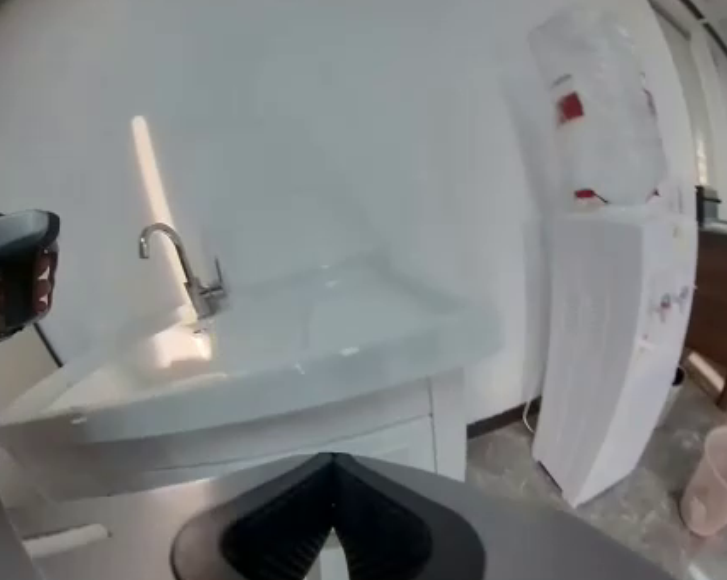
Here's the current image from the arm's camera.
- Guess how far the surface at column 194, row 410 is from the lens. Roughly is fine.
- approx. 10 inches
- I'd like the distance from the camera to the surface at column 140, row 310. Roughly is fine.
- approx. 25 inches
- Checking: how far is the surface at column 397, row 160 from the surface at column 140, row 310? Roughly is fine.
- approx. 35 inches
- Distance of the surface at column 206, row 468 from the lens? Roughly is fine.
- approx. 11 inches
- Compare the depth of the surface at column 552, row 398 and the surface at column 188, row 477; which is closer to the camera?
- the surface at column 188, row 477
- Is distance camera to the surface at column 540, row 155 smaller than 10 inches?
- no
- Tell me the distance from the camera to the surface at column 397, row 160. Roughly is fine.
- approx. 28 inches
